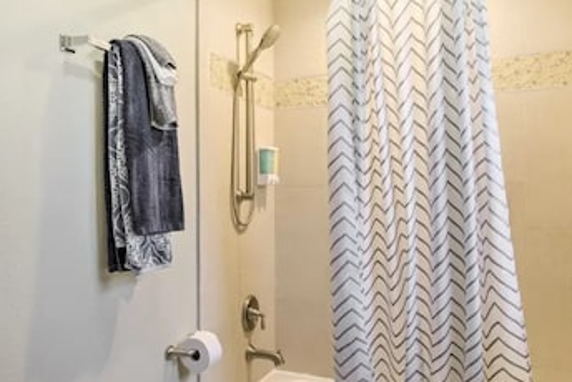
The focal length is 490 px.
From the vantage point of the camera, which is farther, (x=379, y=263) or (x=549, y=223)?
(x=549, y=223)

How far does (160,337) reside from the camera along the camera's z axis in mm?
1810

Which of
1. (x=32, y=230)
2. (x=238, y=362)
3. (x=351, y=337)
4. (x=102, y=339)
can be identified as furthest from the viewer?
(x=238, y=362)

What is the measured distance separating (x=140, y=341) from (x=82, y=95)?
2.89 ft

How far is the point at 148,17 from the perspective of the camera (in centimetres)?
176

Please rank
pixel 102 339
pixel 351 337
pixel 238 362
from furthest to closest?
pixel 238 362, pixel 351 337, pixel 102 339

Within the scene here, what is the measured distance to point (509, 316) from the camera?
1745mm

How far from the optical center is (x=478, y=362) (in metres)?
1.78

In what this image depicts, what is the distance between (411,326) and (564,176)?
1171 millimetres

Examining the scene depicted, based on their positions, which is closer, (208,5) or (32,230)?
(32,230)

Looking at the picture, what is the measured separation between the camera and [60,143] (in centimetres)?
135

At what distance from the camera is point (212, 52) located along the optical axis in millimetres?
2201

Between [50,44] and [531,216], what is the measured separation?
2.24 m

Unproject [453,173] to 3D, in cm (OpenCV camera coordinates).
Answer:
(55, -6, 180)

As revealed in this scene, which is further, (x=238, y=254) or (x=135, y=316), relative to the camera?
(x=238, y=254)

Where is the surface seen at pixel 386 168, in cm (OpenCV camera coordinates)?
(35, -8, 188)

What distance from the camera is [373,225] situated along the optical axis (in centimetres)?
192

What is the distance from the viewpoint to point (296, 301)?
2829 mm

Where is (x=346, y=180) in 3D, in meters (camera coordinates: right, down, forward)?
(0.21, -0.04, 1.88)

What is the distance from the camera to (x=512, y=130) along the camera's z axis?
2563mm

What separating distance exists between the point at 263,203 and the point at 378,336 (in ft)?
3.44

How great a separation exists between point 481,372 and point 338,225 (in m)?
0.67

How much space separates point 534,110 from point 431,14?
96cm
